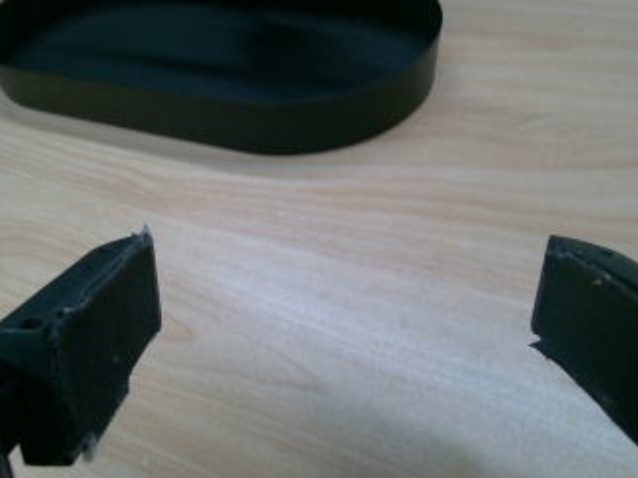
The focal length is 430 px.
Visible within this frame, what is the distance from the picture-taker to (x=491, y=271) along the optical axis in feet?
0.520

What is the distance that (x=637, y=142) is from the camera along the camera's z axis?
195mm

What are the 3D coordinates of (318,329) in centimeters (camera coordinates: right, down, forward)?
(0.0, 3.1, 14.9)

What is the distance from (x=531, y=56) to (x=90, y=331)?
0.264 m

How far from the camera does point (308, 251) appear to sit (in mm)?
171

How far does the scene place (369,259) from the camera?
166 millimetres

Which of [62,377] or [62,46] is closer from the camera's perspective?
[62,377]

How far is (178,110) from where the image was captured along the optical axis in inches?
8.13

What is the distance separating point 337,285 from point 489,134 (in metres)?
0.110

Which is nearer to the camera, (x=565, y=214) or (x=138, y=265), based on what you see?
(x=138, y=265)

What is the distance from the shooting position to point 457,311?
0.149m

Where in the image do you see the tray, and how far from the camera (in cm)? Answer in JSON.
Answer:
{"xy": [306, 128], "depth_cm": 19.5}

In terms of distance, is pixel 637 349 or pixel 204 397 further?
pixel 204 397

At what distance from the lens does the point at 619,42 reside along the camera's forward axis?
24.7cm

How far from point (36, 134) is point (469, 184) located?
0.764ft

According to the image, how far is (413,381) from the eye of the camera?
0.135 metres

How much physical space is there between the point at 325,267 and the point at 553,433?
3.46 inches

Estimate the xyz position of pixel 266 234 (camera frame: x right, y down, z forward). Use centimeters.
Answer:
(-2.2, -0.2, 17.9)
